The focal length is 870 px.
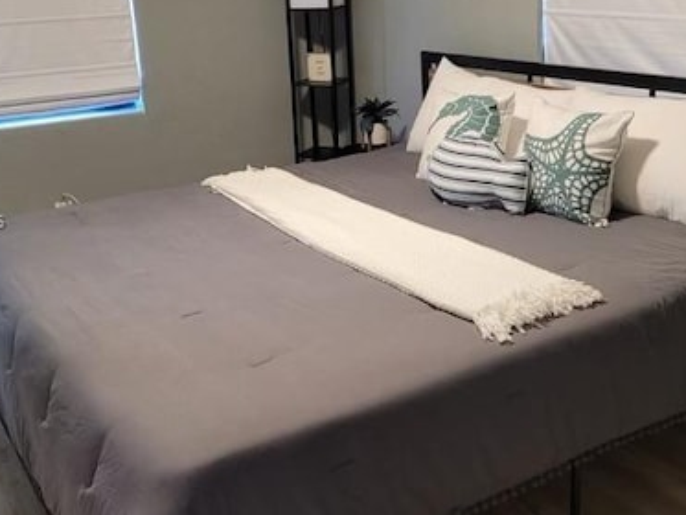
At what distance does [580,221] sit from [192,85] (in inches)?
97.5

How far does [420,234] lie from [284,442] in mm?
1087

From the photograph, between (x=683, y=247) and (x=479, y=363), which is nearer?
(x=479, y=363)

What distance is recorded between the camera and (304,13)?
4.63 m

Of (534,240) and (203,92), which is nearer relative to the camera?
(534,240)

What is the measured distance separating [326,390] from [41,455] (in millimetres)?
704

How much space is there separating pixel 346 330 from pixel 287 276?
0.40 meters

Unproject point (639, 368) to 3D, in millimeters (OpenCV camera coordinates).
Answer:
(710, 266, 2079)

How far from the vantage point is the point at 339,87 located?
15.7 ft

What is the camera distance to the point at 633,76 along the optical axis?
2.96 m

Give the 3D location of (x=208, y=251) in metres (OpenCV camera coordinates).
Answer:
(-0.39, -0.02, 2.55)

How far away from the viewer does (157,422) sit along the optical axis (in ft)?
5.35

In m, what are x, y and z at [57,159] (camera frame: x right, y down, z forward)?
(-1.38, -0.48, 4.18)

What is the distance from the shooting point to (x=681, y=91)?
9.18 feet

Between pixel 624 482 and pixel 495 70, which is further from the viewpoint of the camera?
pixel 495 70

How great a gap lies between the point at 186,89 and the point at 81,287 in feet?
7.61

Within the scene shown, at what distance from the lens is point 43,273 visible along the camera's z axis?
7.97ft

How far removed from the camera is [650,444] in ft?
8.71

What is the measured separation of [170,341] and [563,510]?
3.88ft

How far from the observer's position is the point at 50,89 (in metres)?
4.10

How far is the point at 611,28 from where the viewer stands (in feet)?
10.3

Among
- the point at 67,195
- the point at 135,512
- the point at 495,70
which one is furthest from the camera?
the point at 67,195

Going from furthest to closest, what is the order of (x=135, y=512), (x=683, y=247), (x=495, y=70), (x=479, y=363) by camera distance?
1. (x=495, y=70)
2. (x=683, y=247)
3. (x=479, y=363)
4. (x=135, y=512)
